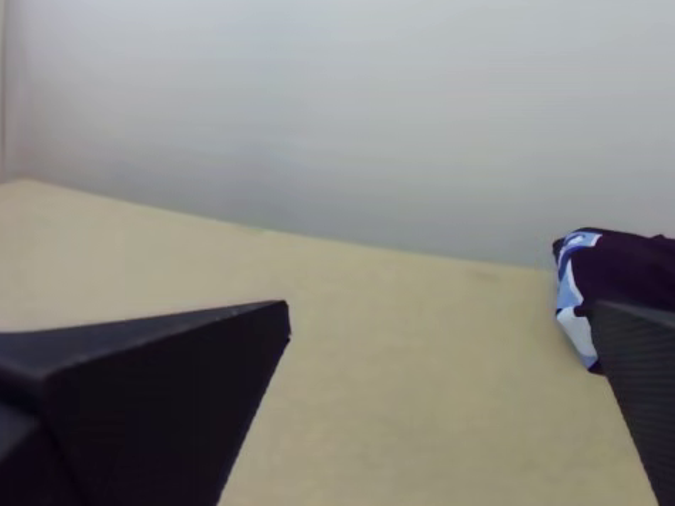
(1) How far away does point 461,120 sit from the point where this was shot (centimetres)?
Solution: 62.5
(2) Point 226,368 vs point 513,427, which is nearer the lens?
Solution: point 226,368
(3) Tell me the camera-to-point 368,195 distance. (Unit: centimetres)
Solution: 71.1
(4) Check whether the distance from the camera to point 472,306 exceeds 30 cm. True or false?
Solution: True.
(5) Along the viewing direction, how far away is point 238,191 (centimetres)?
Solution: 80.0
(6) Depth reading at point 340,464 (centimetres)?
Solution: 26.3
